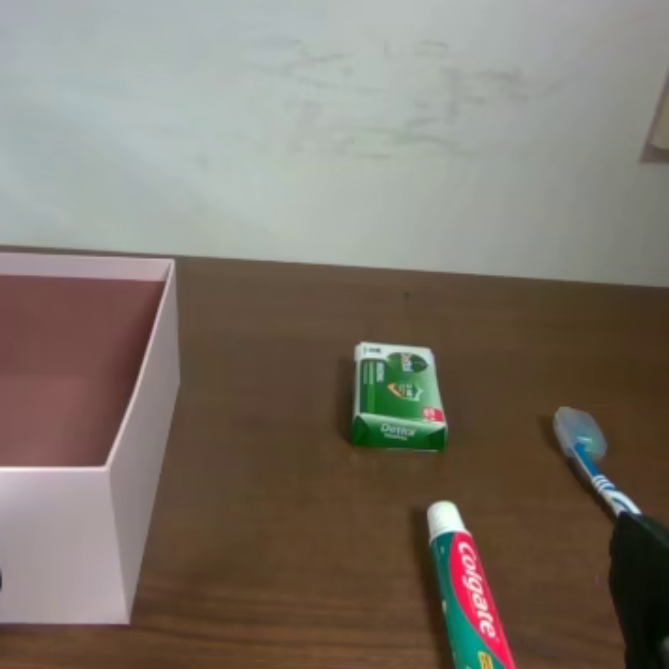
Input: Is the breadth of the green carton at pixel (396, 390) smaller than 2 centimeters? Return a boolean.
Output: False
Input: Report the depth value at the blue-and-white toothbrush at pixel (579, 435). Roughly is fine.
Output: ~38 centimeters
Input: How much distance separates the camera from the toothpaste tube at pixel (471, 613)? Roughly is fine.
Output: ~26 centimeters
